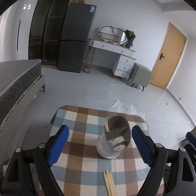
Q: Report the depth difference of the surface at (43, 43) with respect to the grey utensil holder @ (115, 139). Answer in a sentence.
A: How much farther the surface at (43, 43) is than the grey utensil holder @ (115, 139) from the camera: 1.1m.
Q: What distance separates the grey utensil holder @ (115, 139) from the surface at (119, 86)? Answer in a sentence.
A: The vector from the grey utensil holder @ (115, 139) to the surface at (119, 86) has a length of 1.5m.
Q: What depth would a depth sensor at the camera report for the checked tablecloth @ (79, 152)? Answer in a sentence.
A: The estimated depth of the checked tablecloth @ (79, 152) from the camera is 0.3m.
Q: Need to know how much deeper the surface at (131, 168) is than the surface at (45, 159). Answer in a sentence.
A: The surface at (131, 168) sits deeper in the scene than the surface at (45, 159), by 0.3m.
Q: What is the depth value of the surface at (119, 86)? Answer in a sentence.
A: The surface at (119, 86) has a depth from the camera of 1.7m.
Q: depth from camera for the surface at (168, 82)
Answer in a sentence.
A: Relative to the camera, the surface at (168, 82) sits at a depth of 2.5m.
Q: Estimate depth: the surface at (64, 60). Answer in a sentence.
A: Along the camera's viewing axis, the surface at (64, 60) is 1.6m out.
